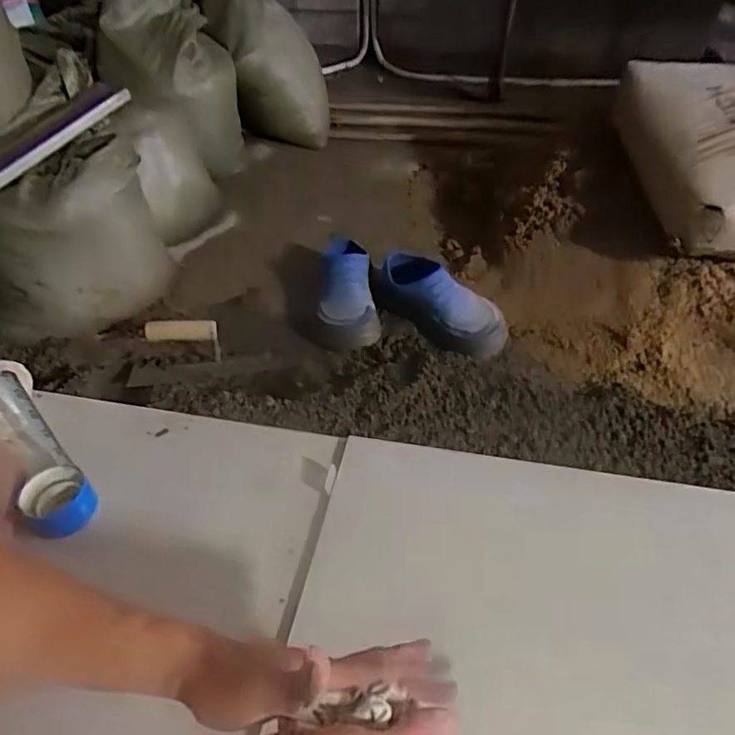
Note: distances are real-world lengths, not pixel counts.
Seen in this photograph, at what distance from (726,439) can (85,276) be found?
98.4 cm

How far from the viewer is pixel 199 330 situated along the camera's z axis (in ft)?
2.863

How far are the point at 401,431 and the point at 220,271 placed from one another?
2.019 ft

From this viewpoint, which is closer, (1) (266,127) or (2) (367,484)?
(2) (367,484)

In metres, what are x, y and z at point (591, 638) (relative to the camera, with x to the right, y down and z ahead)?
(0.270, 0.326, 0.691)

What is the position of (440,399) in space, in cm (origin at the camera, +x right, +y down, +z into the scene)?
(10.3, 4.5, 81.2)

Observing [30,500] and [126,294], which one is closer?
[30,500]

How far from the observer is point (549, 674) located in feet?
2.333

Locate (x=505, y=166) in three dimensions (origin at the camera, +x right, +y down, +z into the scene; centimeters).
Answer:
(31.1, -45.1, 128.7)

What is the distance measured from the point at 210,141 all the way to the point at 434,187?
0.595m

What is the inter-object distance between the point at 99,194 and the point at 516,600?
34.04 inches

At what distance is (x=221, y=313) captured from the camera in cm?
107.6

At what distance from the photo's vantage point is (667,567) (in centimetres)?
67.1

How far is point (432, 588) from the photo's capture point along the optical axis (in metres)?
0.744

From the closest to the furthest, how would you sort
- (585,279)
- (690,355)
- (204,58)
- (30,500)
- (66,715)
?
(66,715)
(30,500)
(690,355)
(585,279)
(204,58)

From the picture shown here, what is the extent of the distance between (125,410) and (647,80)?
111.1 centimetres

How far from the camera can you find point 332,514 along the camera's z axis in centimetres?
74.7

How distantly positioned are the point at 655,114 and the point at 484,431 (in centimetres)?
88.1

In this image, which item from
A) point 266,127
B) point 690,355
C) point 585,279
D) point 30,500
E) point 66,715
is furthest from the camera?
point 266,127

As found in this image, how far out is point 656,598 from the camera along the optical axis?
2.192 feet

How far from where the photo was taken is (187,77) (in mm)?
1237

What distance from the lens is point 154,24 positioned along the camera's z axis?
126.4 centimetres

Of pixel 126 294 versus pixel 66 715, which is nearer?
pixel 66 715
